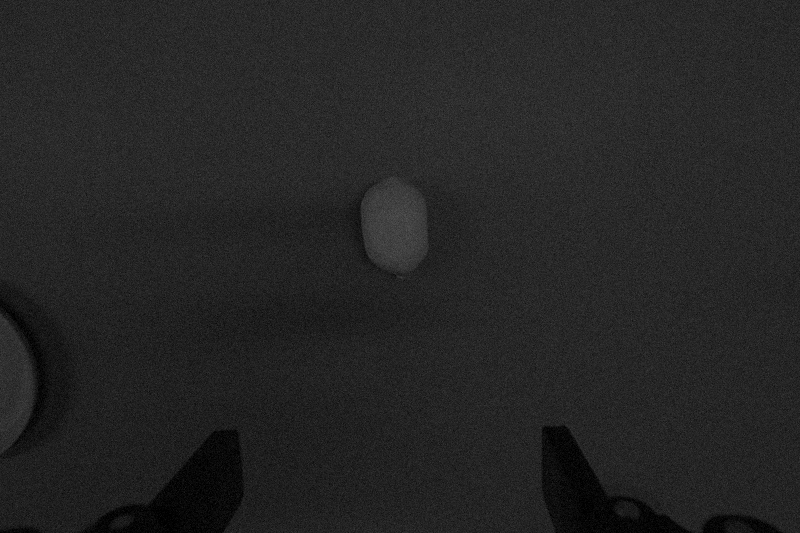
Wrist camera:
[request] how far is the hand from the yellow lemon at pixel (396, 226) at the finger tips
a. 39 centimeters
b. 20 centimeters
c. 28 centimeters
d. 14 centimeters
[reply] c
